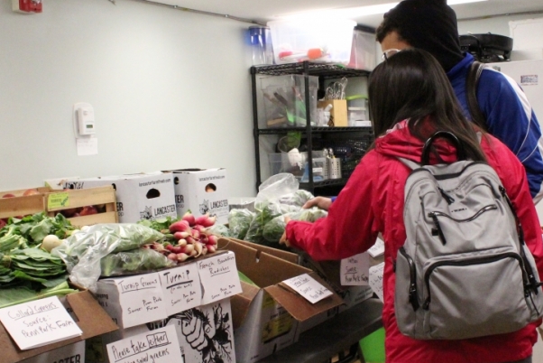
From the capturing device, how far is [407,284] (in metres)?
1.51

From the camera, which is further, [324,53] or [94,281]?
[324,53]

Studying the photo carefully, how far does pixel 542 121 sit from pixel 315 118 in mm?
1559

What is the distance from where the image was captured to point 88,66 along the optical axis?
3756mm

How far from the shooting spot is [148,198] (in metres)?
3.36

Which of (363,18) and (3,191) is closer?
(3,191)

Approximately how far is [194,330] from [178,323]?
6 cm

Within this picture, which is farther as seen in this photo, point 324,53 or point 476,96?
point 324,53

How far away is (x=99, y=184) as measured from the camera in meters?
3.28

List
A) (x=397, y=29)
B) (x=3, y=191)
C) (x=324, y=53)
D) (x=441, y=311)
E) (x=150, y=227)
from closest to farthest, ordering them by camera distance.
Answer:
(x=441, y=311)
(x=150, y=227)
(x=397, y=29)
(x=3, y=191)
(x=324, y=53)

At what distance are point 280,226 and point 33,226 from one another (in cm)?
74

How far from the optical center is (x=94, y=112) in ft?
12.4

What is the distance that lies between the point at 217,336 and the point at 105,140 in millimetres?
2296

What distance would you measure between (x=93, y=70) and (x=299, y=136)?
173 centimetres

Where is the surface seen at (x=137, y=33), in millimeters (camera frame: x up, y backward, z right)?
(840, -4082, -764)

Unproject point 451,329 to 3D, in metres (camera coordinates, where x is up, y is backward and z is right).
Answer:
(-0.30, -1.46, 0.37)

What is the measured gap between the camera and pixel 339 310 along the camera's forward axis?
7.95 ft

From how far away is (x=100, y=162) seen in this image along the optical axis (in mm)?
3805

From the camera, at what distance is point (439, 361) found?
1.51 metres

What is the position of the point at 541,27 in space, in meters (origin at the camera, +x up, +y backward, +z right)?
(1.11, -5.22, 1.95)

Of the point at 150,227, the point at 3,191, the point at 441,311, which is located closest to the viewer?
the point at 441,311

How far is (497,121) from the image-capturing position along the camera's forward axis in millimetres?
2081

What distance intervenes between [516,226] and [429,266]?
10.3 inches
